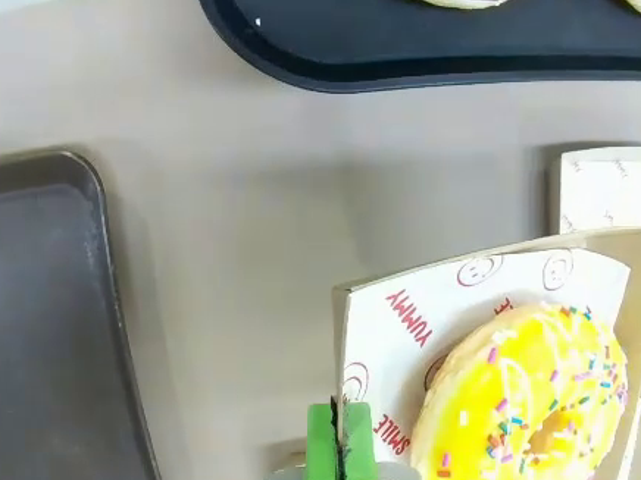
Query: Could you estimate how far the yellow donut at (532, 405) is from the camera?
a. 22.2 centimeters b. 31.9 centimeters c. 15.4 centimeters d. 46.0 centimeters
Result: c
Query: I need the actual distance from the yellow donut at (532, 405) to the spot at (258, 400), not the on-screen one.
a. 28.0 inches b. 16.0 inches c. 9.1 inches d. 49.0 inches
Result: c
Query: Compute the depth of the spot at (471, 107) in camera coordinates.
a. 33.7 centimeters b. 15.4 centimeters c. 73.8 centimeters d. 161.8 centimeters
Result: a
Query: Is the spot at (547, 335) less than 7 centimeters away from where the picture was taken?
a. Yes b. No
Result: b
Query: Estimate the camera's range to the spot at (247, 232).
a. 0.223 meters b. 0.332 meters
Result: b
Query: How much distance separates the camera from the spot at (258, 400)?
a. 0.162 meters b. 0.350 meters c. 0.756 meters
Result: b
